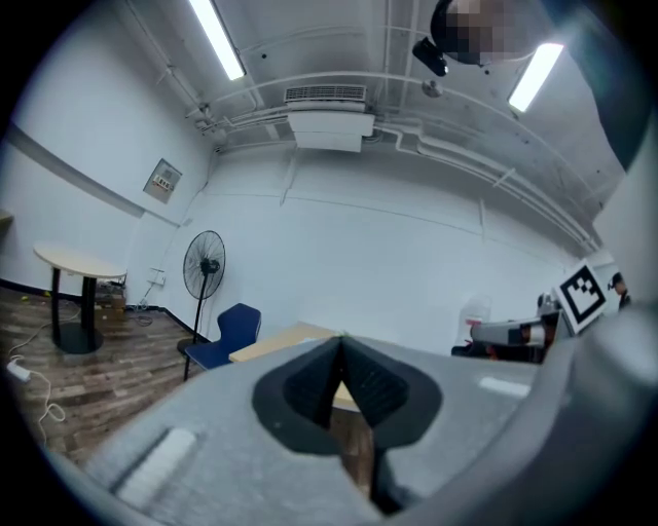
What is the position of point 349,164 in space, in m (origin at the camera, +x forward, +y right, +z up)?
(1.826, 0.179, 1.262)

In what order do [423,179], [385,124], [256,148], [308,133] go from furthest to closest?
[256,148] → [423,179] → [308,133] → [385,124]

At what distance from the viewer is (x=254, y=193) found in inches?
73.05

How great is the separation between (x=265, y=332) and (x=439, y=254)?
2.008m

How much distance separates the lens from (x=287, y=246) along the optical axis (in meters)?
1.641

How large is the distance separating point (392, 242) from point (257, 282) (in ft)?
4.922

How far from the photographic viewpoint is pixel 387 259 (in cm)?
150.8

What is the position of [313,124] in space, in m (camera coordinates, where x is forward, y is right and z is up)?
(1.358, -0.242, 1.495)

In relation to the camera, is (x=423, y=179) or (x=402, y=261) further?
(x=423, y=179)

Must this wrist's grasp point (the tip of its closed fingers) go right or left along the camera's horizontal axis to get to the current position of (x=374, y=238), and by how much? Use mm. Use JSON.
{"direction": "right", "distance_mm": 400}

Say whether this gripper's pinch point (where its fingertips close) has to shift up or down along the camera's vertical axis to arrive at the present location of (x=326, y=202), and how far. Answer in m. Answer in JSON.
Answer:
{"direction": "up", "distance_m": 0.724}

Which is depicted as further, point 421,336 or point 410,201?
point 410,201

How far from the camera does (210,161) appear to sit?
6.480 feet

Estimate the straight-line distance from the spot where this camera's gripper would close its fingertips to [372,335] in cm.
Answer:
145.8

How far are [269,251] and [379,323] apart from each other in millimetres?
1376

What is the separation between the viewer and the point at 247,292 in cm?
157.8

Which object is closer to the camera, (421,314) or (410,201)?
(421,314)

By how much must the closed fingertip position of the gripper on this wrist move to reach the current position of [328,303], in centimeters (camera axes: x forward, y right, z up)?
(136.2, -7.3, -35.7)

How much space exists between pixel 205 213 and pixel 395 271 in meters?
2.751

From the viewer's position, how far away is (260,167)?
76.77 inches

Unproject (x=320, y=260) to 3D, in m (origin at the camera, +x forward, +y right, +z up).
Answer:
(1.569, -0.152, 0.011)

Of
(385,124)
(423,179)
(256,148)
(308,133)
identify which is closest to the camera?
(385,124)

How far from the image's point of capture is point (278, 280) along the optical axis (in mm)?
1570

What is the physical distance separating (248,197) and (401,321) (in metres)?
2.364

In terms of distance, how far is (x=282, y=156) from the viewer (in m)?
1.949

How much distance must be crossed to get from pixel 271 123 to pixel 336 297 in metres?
2.384

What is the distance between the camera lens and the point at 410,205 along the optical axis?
1623 mm
